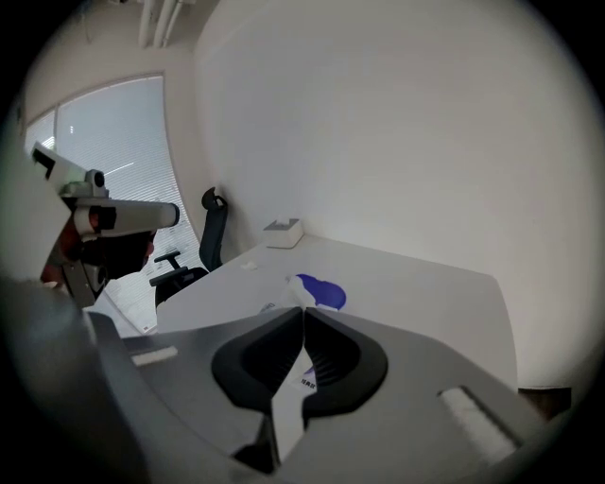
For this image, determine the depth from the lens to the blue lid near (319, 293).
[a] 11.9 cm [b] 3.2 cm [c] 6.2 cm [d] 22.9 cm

[d]

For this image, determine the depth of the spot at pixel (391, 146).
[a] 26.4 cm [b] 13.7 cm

[a]

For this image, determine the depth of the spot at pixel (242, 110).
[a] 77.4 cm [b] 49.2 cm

[b]

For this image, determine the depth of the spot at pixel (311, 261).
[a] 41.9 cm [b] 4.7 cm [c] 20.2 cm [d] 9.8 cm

[a]

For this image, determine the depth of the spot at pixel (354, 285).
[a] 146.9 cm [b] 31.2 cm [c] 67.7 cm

[b]

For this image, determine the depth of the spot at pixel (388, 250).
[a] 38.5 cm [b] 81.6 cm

[a]

